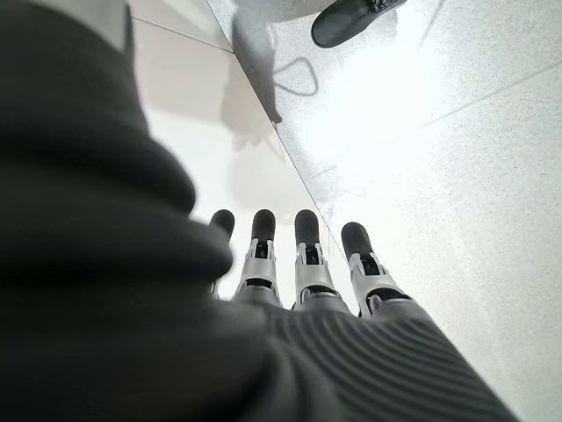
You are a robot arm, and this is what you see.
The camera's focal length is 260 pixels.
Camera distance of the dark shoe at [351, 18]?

Depth: 43 cm.

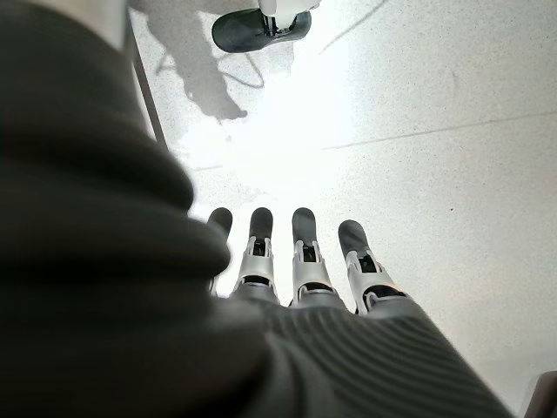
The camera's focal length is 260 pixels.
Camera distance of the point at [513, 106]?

Depth: 48 cm.

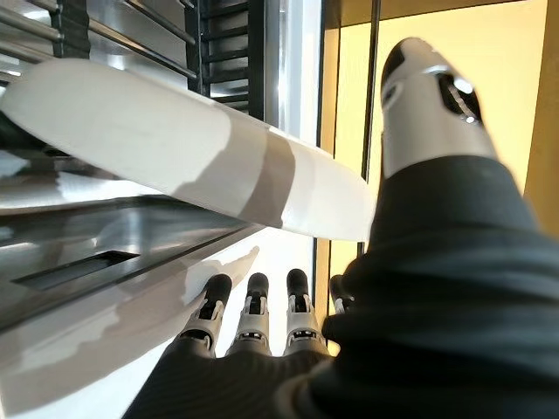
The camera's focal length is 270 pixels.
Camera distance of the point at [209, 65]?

Depth: 27 cm.

